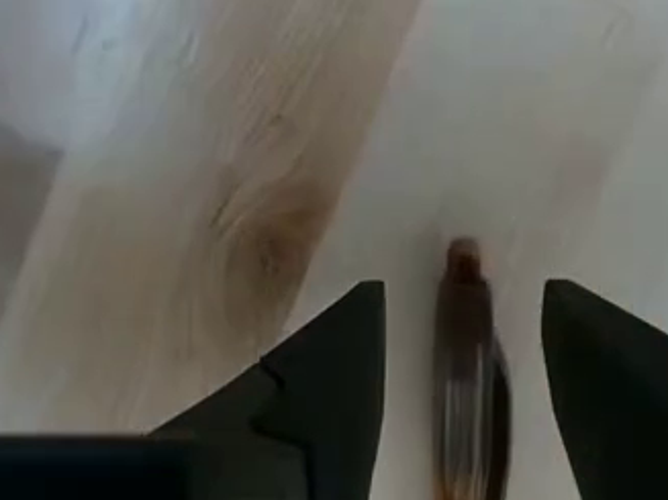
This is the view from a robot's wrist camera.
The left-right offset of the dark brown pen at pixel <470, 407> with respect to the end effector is 0.1 centimetres to the right.
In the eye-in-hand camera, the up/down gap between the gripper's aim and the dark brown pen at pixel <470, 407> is 2.1 centimetres down.
